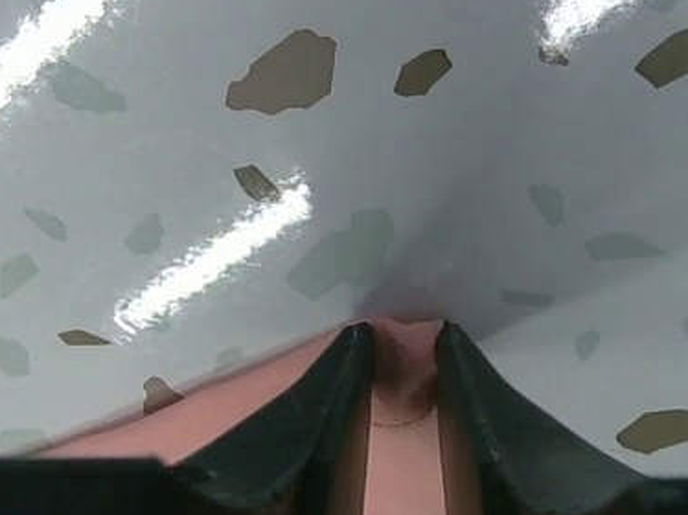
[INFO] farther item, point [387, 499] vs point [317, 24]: Point [387, 499]
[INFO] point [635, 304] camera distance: 0.140 m
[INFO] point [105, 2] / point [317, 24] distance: 0.033 m
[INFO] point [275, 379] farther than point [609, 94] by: 0.044 m
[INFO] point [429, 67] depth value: 0.117 m
